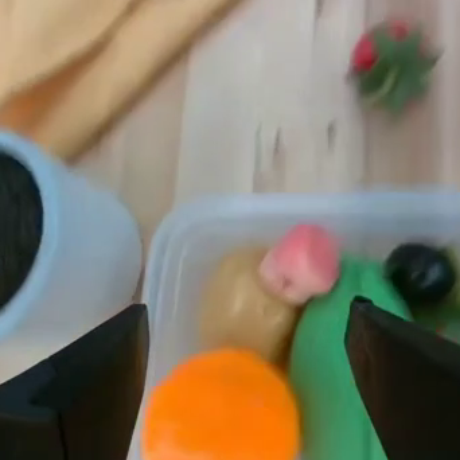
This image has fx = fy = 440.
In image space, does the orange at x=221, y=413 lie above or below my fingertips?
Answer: Below.
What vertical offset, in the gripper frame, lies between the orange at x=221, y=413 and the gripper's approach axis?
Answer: Down 3.7 cm.
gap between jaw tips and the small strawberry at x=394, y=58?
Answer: 14.4 cm.
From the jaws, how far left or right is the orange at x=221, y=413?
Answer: Left 0.5 cm.
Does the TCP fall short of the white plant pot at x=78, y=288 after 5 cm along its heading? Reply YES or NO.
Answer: YES.
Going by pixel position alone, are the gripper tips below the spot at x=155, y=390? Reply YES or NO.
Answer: NO.
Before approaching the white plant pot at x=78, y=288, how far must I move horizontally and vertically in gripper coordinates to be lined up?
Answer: Left 6.4 cm / down 2.5 cm.
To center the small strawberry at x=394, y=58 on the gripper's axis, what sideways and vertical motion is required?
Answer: Right 7.1 cm / up 6.7 cm.
